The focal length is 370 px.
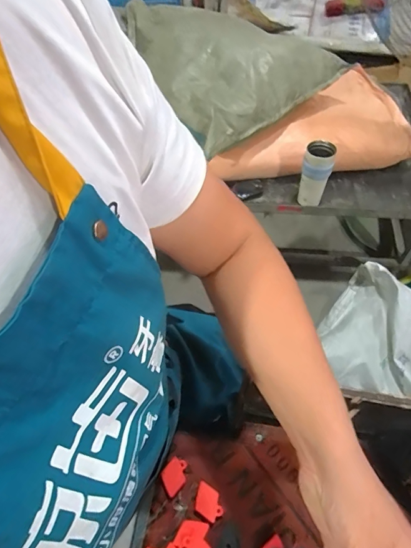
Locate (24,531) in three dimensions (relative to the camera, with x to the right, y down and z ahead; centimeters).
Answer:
(-9.7, 13.8, 19.3)

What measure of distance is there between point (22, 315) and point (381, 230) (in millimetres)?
1501

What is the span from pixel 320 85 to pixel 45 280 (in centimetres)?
118.2

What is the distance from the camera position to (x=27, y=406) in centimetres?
19.8

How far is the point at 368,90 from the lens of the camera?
1.32 m

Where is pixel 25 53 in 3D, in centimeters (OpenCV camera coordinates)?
(-8.7, -10.7, 17.9)

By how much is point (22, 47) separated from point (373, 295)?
133.8cm

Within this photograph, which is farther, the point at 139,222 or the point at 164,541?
the point at 164,541

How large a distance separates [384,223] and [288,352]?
4.262 feet

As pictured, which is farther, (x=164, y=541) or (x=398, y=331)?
(x=398, y=331)

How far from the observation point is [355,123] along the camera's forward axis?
1.20m

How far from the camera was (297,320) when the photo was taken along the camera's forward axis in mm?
329

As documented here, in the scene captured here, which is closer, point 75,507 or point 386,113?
point 75,507

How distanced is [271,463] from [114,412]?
0.973 feet

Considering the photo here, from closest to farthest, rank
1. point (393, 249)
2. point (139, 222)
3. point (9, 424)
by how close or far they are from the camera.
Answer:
1. point (9, 424)
2. point (139, 222)
3. point (393, 249)

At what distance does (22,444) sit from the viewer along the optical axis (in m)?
0.20

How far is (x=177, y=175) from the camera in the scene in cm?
26.7

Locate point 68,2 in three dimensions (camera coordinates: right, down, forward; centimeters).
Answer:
(-7.1, -14.2, 19.3)

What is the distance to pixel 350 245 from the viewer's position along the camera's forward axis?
62.09 inches

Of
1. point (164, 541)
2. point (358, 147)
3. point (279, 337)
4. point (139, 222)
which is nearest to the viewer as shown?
point (139, 222)

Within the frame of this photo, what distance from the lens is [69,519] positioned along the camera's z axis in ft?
0.71

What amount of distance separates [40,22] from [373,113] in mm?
1290

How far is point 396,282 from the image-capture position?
126.0cm
